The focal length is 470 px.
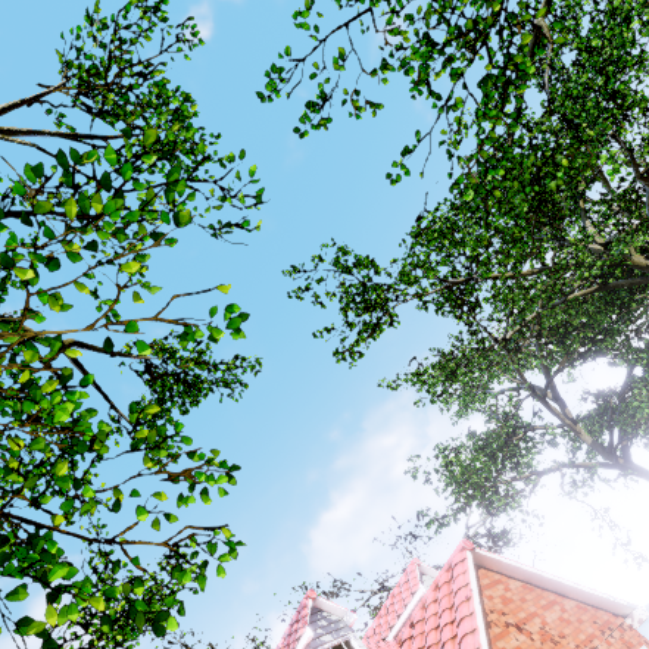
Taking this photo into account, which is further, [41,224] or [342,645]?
[342,645]

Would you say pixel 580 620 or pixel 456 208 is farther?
pixel 456 208

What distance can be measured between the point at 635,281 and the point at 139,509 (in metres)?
22.6

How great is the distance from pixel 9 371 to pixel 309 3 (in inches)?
265

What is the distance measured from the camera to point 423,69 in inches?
264

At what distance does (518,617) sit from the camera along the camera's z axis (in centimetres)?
854

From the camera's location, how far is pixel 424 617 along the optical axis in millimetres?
9408

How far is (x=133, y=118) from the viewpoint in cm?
987

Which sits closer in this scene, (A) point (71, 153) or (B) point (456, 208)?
(A) point (71, 153)

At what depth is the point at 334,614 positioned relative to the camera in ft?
47.1

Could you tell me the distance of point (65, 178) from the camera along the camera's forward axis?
352cm

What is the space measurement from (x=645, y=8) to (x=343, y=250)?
10.2 m

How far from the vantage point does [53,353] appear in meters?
3.79

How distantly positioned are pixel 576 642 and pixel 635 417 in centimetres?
1325

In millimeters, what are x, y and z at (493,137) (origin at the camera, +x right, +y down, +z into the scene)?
(2200, -2425, 6909)

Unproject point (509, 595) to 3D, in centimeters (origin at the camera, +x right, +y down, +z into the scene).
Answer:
(360, 537, 909)

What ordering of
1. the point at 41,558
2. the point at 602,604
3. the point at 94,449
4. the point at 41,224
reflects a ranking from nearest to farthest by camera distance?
the point at 41,558 < the point at 94,449 < the point at 41,224 < the point at 602,604

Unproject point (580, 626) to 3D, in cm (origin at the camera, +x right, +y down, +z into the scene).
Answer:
(497, 597, 915)

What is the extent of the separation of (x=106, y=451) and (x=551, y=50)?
12.4 m

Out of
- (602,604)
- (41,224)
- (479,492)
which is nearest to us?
(41,224)

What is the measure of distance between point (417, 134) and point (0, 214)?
16.5 feet

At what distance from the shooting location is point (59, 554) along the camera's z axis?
3226 millimetres

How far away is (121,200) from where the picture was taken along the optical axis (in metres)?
3.70
